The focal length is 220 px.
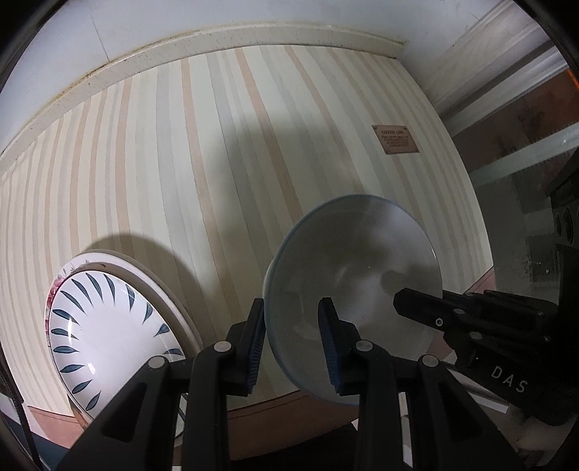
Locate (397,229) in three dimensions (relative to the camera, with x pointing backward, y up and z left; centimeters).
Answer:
(-14.8, 1.1, -7.7)

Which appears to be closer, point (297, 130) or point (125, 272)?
point (125, 272)

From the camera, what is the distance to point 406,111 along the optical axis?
307mm

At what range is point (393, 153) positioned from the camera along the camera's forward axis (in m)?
0.283

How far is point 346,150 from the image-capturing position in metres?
0.267

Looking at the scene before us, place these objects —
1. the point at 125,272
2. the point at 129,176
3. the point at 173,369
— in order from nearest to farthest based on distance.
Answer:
1. the point at 173,369
2. the point at 125,272
3. the point at 129,176

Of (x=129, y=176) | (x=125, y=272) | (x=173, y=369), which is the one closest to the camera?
(x=173, y=369)

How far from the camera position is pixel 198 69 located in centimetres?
24.6

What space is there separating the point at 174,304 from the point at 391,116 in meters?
0.396

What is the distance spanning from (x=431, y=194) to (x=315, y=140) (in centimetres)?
19.5

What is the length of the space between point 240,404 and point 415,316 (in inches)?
8.22

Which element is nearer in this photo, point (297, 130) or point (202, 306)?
point (202, 306)

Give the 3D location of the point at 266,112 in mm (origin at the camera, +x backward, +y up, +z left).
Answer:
(-254, 173, 32)

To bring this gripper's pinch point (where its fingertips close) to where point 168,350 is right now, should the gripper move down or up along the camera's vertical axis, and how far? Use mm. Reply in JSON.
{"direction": "down", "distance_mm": 66}

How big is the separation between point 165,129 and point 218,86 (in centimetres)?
10.0

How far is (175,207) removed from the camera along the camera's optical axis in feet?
0.716

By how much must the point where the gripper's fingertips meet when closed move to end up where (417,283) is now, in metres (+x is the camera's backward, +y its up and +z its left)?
(-0.021, 0.004, -0.099)

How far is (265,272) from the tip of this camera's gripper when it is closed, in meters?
0.103

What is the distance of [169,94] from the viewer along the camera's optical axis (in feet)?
0.764

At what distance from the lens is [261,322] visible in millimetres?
100

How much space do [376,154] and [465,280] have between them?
0.258 m

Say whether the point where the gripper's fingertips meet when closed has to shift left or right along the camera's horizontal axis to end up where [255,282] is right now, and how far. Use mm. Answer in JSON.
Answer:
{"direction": "left", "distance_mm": 36}

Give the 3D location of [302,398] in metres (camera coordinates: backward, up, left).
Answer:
(-0.218, -0.183, -0.014)

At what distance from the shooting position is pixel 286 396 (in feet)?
0.706

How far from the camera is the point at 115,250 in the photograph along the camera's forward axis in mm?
196

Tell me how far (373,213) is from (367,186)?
0.446 ft

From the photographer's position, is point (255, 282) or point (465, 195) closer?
point (255, 282)
